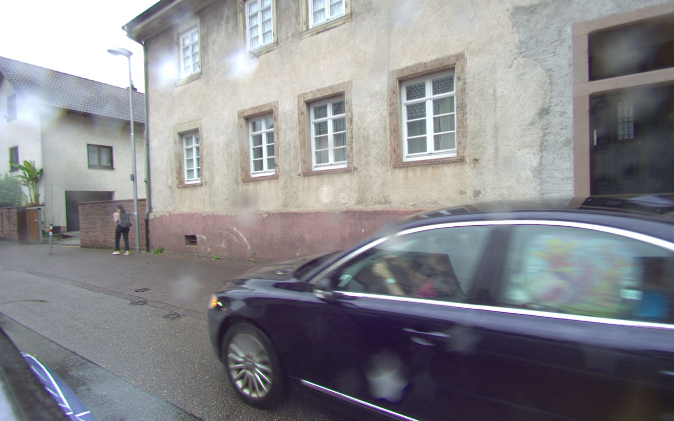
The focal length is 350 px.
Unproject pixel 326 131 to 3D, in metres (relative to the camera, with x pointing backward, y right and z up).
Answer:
(-8.01, -0.11, 1.73)

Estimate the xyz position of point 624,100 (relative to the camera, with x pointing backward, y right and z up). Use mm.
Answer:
(-6031, 5036, 1820)

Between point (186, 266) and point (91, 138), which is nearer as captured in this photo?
point (186, 266)

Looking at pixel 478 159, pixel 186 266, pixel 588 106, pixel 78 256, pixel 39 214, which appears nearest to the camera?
pixel 588 106

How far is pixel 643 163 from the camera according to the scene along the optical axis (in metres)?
5.81

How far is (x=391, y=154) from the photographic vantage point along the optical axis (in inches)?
251

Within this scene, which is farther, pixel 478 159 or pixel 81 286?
pixel 81 286

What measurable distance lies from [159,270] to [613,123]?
954cm

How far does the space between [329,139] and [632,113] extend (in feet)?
18.2

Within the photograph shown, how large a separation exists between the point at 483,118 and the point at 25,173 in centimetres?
2279

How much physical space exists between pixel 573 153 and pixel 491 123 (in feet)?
3.81

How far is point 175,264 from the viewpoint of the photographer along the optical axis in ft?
29.0

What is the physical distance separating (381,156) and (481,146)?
1745 millimetres

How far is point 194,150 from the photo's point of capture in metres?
10.1

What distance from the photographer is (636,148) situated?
588 cm

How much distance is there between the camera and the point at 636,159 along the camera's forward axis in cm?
591

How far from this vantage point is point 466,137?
5626mm

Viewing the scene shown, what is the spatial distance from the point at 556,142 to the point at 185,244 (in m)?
9.22

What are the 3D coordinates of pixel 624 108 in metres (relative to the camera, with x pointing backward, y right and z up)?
(-6.00, 5.02, 1.67)

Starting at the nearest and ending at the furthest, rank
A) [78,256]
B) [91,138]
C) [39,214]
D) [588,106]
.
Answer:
[588,106] → [78,256] → [39,214] → [91,138]

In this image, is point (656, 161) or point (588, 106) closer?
point (588, 106)

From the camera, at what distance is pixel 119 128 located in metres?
20.7

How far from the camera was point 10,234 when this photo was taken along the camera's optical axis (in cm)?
1637
